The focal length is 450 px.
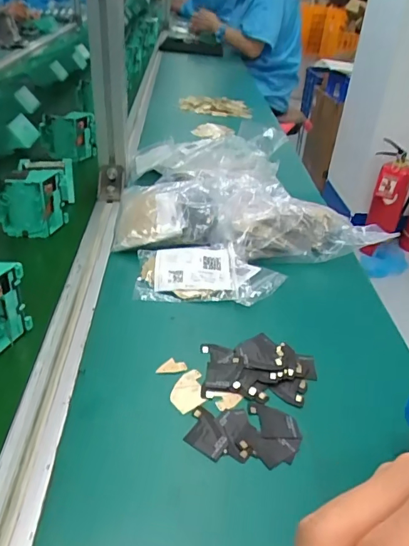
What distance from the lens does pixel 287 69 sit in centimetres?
194.9

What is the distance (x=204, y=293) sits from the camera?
1.524 ft

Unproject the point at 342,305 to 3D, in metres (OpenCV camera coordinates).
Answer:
(0.145, 0.034, 0.472)

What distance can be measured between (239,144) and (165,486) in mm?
561

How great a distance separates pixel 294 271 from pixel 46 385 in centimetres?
29.6

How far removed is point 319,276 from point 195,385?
0.222m

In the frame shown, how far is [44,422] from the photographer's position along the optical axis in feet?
1.092

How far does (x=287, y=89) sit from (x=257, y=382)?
6.222 ft

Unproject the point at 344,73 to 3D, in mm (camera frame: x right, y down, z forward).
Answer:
(717, -1018, 2317)

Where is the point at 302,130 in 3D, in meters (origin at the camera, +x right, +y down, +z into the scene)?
(0.458, -0.662, 2.111)

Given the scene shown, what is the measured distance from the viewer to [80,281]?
0.483 m

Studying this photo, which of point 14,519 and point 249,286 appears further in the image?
point 249,286

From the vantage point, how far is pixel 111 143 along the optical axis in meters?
0.644

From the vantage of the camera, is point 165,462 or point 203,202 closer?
point 165,462

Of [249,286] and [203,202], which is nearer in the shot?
[249,286]

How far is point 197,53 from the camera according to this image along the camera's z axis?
1784 mm

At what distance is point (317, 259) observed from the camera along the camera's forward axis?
54.1 cm

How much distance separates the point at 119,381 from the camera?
1.202 ft

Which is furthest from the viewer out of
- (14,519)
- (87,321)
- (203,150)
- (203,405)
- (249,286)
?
(203,150)

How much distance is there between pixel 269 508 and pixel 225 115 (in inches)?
36.82

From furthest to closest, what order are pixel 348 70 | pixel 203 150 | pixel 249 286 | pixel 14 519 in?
1. pixel 348 70
2. pixel 203 150
3. pixel 249 286
4. pixel 14 519

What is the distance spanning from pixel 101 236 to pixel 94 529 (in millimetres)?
348

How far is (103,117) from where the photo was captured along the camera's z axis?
0.618m
